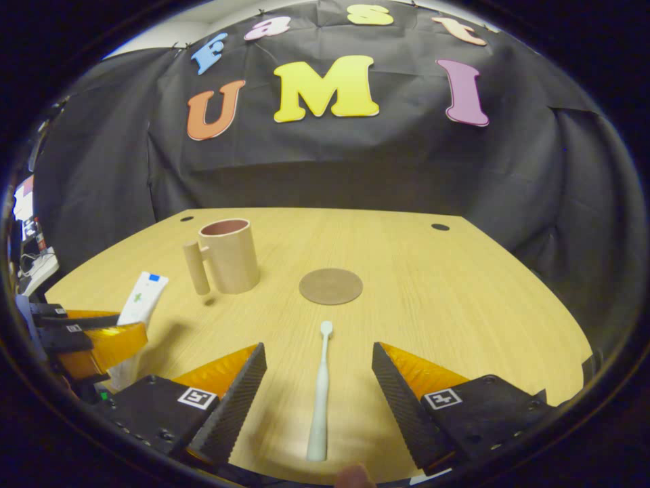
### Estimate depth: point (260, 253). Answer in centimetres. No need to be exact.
40 cm

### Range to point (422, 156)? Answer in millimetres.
560 mm

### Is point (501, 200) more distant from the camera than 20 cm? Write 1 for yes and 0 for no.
1

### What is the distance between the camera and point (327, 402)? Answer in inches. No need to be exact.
5 in

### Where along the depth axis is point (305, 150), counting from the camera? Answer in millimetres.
630 mm

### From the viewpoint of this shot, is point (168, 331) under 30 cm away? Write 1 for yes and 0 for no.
1

